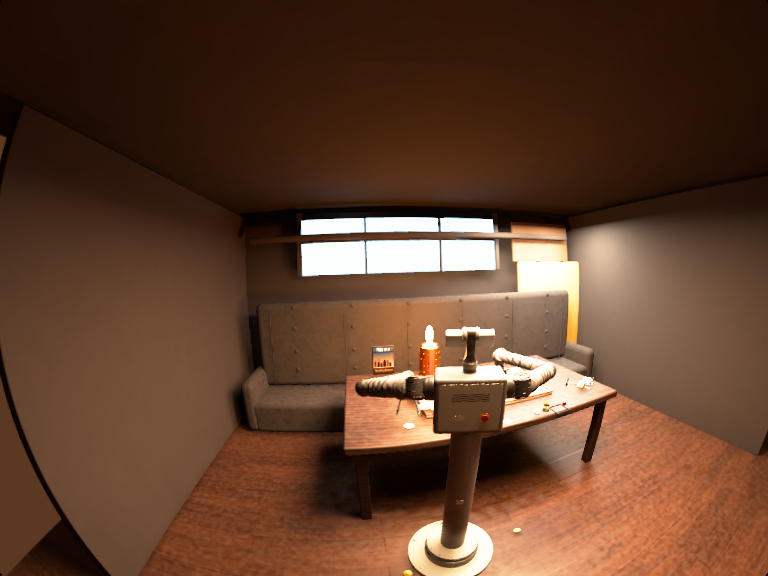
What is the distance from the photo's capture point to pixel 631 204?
8.721ft

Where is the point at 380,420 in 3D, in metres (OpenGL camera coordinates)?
(-0.024, -0.914, -1.846)

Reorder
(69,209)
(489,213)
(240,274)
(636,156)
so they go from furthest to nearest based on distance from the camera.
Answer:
(489,213) > (240,274) > (636,156) > (69,209)

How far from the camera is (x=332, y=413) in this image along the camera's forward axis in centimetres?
286.9

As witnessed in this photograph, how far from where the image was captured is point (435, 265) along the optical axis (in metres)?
3.808

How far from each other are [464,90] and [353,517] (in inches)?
109.92

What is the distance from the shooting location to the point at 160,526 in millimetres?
1067

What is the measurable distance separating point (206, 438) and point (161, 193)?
2208 mm

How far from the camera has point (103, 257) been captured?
111.1 cm

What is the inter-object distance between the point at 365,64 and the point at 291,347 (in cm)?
303.8

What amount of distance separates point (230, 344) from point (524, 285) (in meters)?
3.949

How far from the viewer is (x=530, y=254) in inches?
152.74

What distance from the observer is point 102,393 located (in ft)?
3.265

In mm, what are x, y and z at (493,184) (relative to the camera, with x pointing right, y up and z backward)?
(1191, 1126, -2844)

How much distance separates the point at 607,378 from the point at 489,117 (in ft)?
12.847

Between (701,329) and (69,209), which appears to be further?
(701,329)

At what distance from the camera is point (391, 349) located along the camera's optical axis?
9.122 feet

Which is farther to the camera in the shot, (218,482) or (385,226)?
(385,226)

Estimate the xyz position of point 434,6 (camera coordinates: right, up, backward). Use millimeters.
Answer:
(174, 972, -645)

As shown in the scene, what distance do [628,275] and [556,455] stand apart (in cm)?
249.7

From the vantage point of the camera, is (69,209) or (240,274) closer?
(69,209)

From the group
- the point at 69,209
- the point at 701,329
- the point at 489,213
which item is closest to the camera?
the point at 69,209

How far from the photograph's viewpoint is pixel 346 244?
366.4cm
